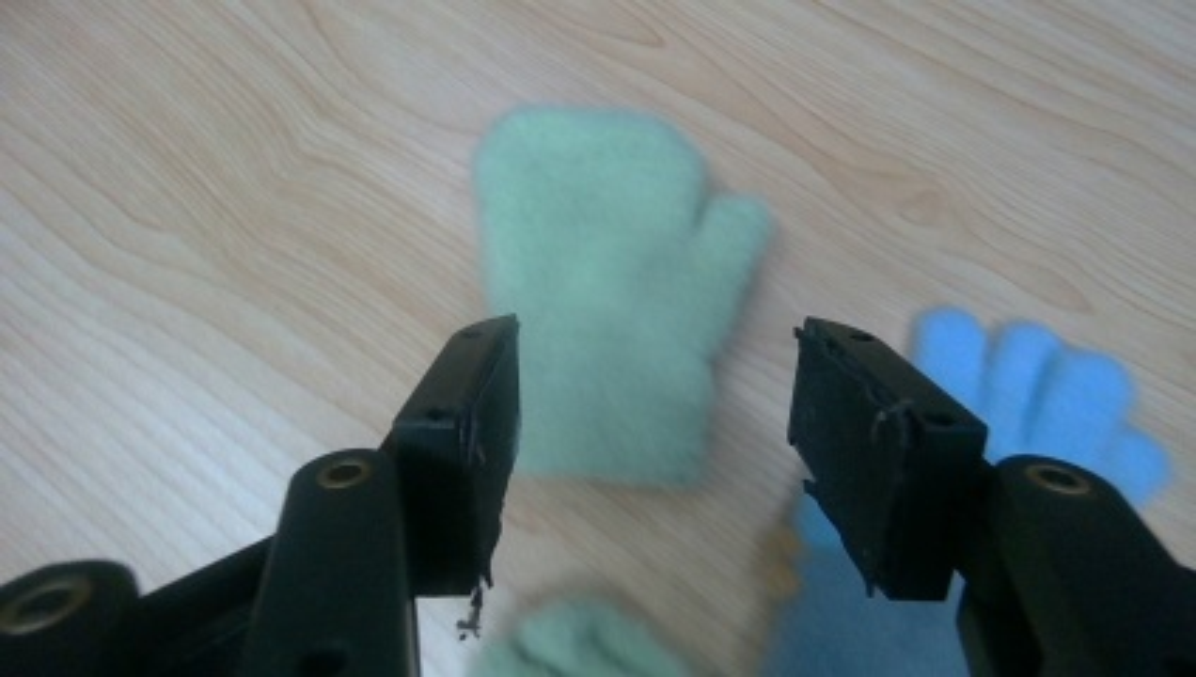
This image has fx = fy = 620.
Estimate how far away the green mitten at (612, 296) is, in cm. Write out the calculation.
True span: about 7.3 cm
Endpoints: (486, 296), (746, 296)
Span in the image = 746 - 486 = 260 px
Depth = focal length * true span / span in the image = 620 * 7.3 / 260 = 17.4 cm
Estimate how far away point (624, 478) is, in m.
0.16
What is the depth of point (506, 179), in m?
0.18
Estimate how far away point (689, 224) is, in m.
0.17
